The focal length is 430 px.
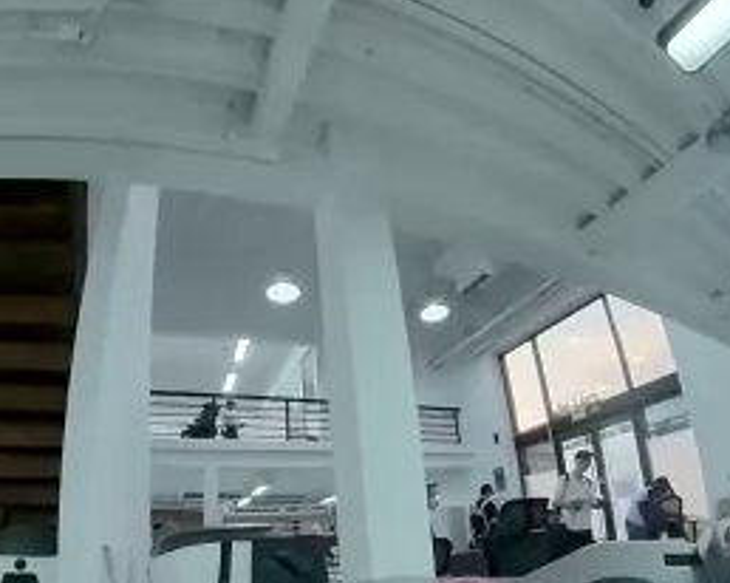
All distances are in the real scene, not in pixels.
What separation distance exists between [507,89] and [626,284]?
5.371ft

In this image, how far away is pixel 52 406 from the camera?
205.2 centimetres

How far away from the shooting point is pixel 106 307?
1357mm

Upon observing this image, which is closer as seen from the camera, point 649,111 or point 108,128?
point 108,128

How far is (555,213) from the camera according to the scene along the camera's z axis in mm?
2553

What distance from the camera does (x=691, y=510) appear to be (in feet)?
14.571

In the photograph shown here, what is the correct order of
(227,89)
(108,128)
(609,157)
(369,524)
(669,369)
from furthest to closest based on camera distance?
(669,369)
(609,157)
(227,89)
(108,128)
(369,524)

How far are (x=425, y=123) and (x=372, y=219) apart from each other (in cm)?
59.1

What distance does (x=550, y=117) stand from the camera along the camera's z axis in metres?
2.008

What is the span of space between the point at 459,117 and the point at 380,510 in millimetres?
1711

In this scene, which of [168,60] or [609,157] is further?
[609,157]

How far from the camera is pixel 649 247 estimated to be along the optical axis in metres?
2.802

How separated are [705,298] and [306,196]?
11.581 feet

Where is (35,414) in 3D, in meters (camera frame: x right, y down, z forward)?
(-1.996, 0.621, 2.088)

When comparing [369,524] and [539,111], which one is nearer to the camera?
[369,524]

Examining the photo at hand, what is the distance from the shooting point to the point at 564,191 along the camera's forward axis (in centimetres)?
242.8

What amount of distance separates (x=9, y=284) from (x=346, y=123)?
181.2cm

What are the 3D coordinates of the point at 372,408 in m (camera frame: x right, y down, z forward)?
(0.026, 0.360, 1.303)

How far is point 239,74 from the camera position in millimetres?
1701

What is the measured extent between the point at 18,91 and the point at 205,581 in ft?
6.692

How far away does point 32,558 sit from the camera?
124.6 cm

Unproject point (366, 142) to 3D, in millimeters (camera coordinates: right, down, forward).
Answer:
(12, -683, 2040)

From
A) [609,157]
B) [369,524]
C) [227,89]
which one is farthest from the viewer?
[609,157]
